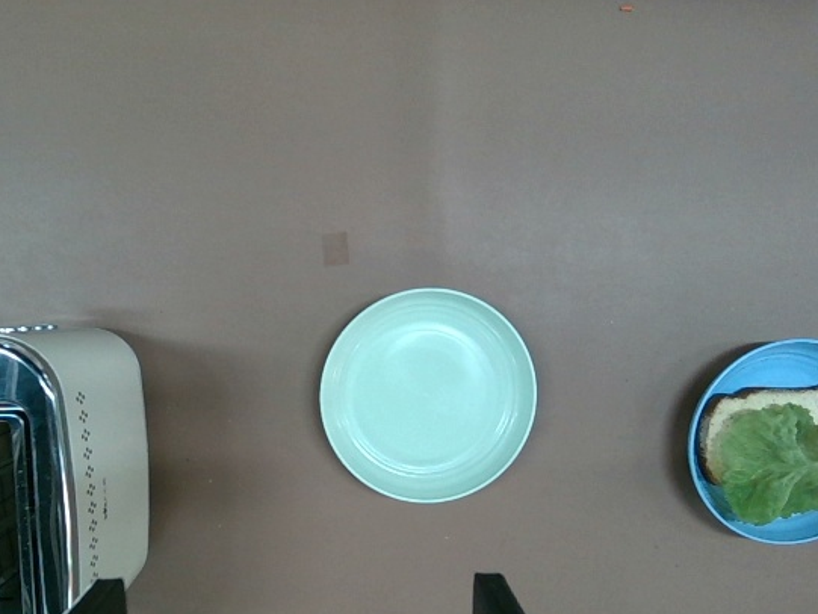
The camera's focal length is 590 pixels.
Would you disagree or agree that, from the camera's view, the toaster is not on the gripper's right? Agree.
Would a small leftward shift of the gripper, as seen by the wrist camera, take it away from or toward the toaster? Toward.
